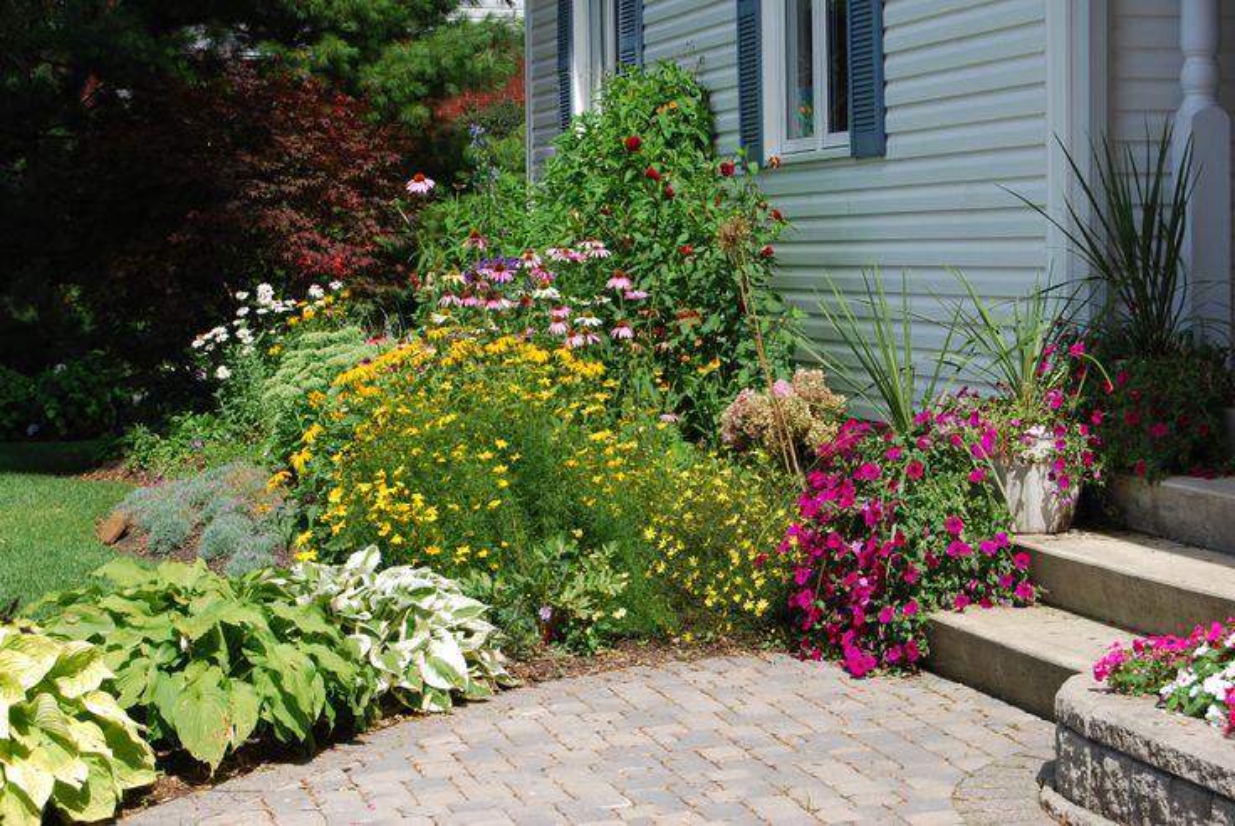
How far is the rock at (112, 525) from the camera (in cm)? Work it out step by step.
Edges: (99, 540), (129, 514)
True size ~ 23.6 cm
Apparent size = sqrt((129 - 99)**2 + (540 - 514)**2) = 40 px
Focal length ~ 1650 px
Distance from the camera = focal length * true size / apparent size = 1650 * 23.6 / 40 = 973.5 cm
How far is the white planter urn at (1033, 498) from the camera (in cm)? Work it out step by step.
Edges: (1002, 491), (1079, 491)
True size ~ 30.0 cm
Apparent size = 1079 - 1002 = 77 px
Distance from the camera = focal length * true size / apparent size = 1650 * 30.0 / 77 = 642.9 cm
